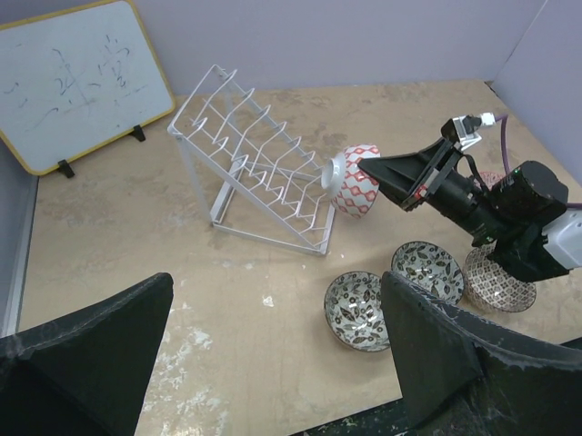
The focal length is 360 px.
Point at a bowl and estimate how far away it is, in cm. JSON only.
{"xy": [354, 180], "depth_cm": 48.6}
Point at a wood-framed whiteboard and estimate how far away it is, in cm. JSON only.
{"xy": [74, 82], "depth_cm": 59.7}
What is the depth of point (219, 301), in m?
0.533
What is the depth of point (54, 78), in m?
0.575
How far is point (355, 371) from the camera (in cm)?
50.1
